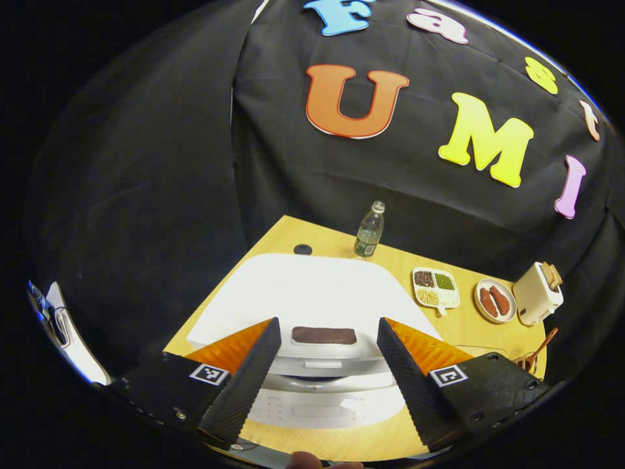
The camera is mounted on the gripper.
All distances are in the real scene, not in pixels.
- I'd like to know the distance between pixel column 400, row 195 and pixel column 189, row 249.
- about 724 mm
- How far from the camera would you say pixel column 189, row 249 is?
- about 629 mm
- I want to know how far pixel column 411, row 120 is from the camera.
- about 461 mm
- Who's closer to the camera, pixel column 400, row 195 or pixel column 464, row 365?
- pixel column 464, row 365
- Work out how far pixel column 199, row 133 is from the camera's viewpoint.
- about 486 mm
- What's the distance to pixel column 353, row 100 from the camera position?
- about 483 mm
- Can you tell how far pixel column 493, row 251 is from the camera?
- about 558 mm
